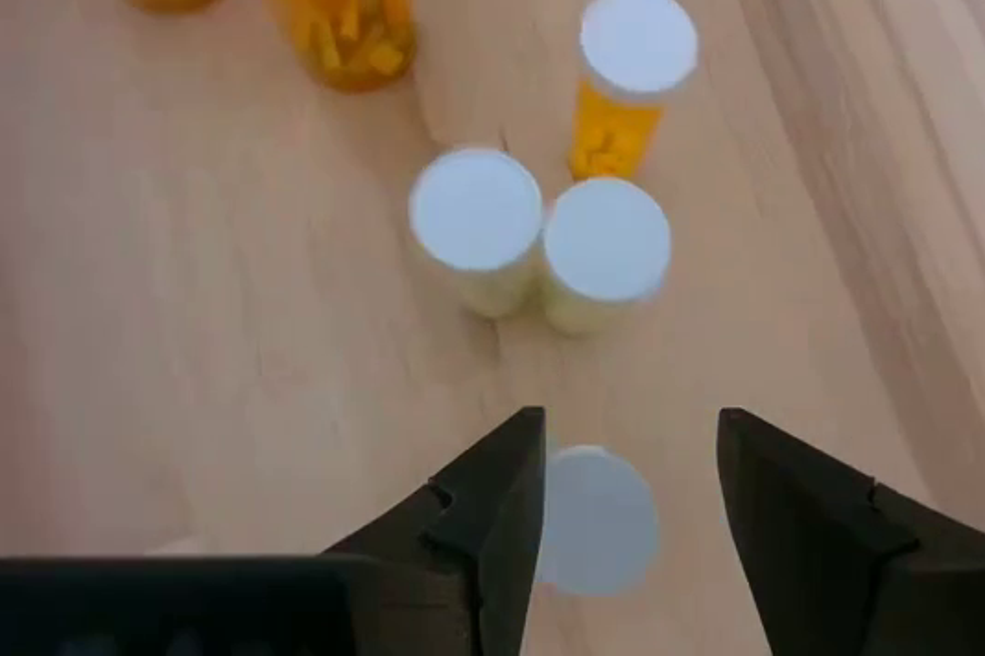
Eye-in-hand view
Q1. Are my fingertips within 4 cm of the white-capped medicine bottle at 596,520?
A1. yep

